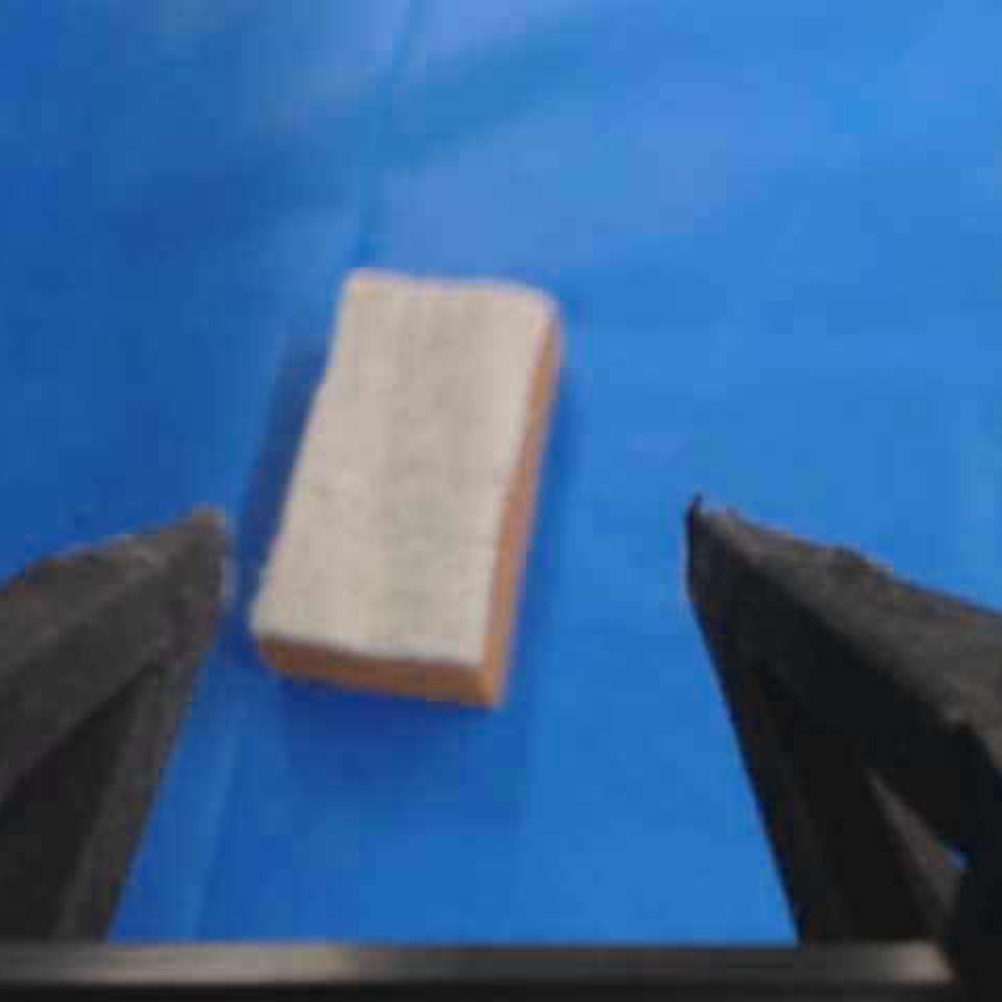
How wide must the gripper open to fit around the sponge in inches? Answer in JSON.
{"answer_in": 2.4}

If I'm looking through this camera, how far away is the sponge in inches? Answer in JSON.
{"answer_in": 12.2}

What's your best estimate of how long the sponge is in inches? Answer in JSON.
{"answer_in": 4.2}

